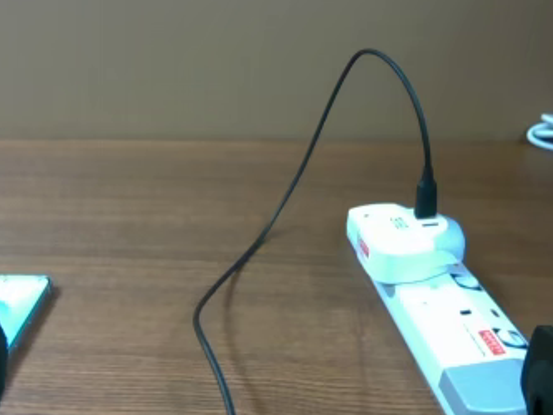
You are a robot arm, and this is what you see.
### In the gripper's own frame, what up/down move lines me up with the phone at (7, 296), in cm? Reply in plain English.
In the tool frame, the vertical correction needed to align with the phone at (7, 296) is 18 cm down.

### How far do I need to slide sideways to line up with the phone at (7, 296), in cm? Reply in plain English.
Compared with the fingertips, the phone at (7, 296) sits off to the side by 18 cm to the left.

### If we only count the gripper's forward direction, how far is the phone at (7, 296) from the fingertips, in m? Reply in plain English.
The forward distance from the fingertips along the gripper's pointing direction to the phone at (7, 296) is 0.23 m.

